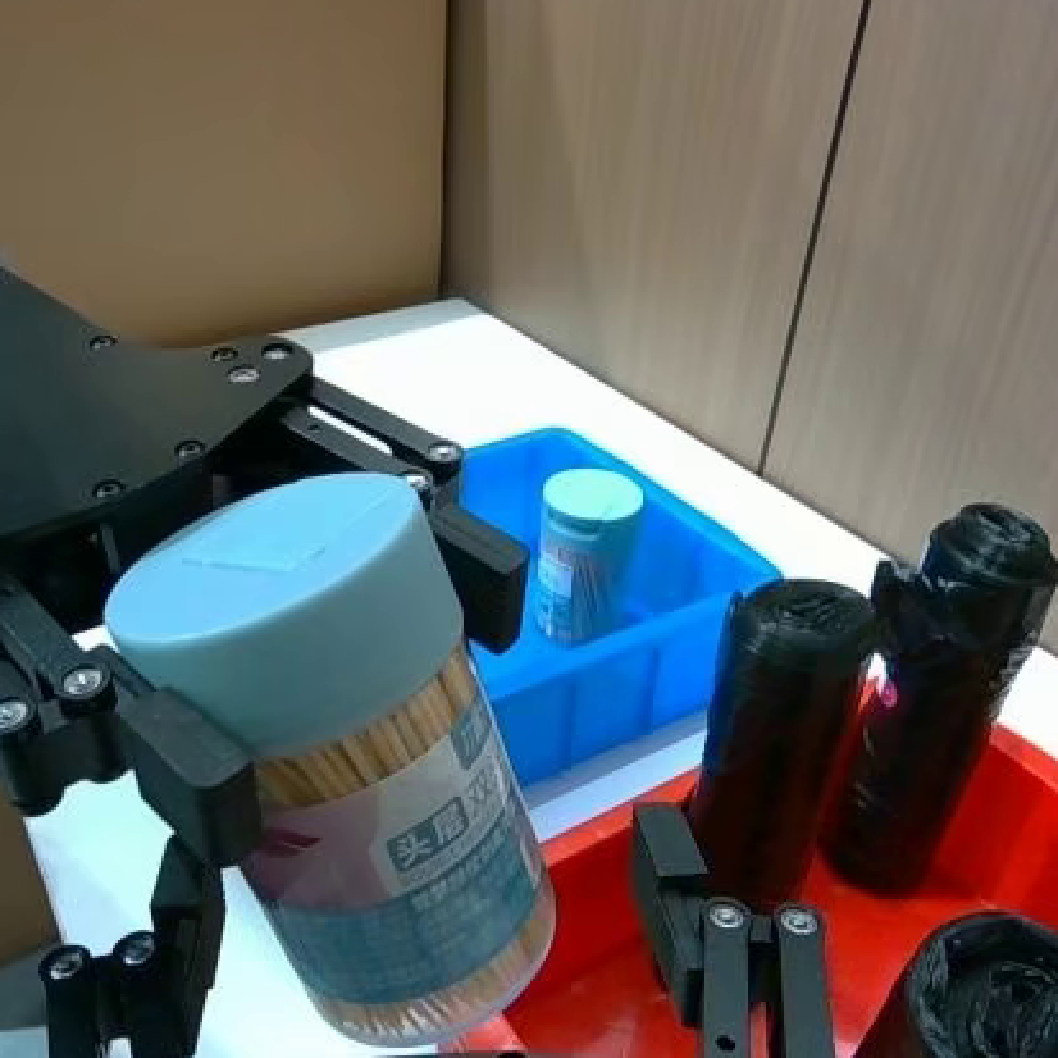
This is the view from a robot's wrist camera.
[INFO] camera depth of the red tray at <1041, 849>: 36.7 cm
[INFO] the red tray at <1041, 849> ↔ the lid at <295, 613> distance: 36.0 cm
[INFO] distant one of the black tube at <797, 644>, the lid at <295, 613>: the black tube
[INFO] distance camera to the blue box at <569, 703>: 42.3 cm
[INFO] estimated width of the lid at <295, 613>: 4.3 cm
